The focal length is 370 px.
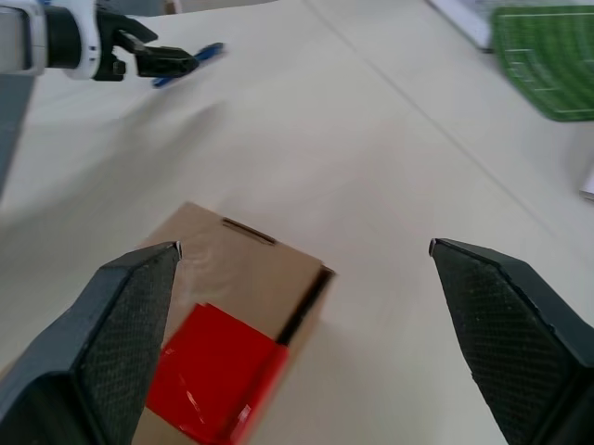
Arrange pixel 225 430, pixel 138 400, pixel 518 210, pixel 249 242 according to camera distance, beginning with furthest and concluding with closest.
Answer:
pixel 518 210 > pixel 249 242 > pixel 225 430 > pixel 138 400

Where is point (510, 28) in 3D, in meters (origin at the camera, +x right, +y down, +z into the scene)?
(0.283, -0.252, 0.471)

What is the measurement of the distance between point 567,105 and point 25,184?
552 mm

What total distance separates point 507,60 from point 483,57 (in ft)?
0.117

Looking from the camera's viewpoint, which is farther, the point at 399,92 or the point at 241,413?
the point at 399,92

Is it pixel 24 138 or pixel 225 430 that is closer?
pixel 225 430

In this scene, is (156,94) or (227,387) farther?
(156,94)

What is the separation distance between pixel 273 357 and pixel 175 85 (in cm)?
37.4

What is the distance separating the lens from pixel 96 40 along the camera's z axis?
0.989 ft

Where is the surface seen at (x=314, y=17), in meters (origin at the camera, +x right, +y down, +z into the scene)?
(0.034, -0.320, 0.567)

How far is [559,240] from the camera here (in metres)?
0.276

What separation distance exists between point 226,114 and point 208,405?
31.3cm

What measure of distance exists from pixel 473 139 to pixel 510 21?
23.2 centimetres

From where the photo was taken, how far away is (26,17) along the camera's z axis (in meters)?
0.269

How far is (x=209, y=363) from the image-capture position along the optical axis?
146mm

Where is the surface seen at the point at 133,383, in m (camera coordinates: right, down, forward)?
(-0.031, 0.031, 0.070)

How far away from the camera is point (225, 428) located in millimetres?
130

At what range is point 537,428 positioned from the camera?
6.1cm

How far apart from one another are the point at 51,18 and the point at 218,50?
0.731 feet

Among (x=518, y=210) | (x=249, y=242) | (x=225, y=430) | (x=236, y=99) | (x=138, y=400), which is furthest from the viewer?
(x=236, y=99)

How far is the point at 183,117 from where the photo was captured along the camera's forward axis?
38.4 centimetres

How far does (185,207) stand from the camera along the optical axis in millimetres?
209

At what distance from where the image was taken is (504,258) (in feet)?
0.257
